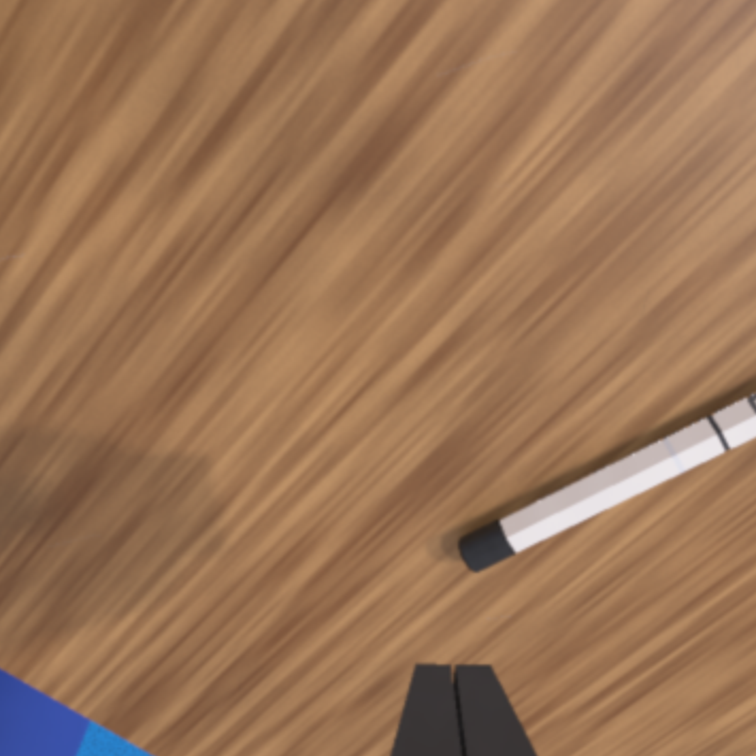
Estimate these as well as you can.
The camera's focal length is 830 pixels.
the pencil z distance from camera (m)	0.189
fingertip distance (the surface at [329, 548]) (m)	0.104
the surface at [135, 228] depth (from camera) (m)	0.179
